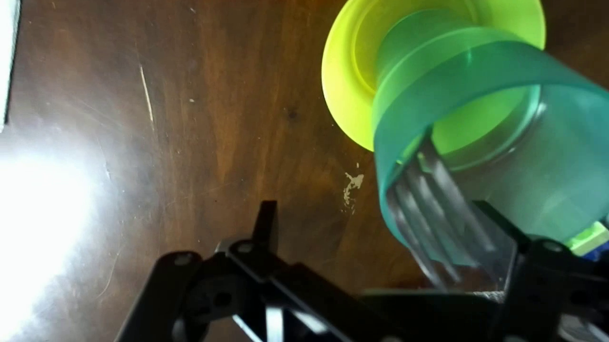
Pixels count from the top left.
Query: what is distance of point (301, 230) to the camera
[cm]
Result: 35
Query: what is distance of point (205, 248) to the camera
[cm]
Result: 38
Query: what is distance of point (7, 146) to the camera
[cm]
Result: 31
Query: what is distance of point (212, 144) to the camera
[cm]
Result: 30
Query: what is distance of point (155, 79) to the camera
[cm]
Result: 26
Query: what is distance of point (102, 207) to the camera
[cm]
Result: 35
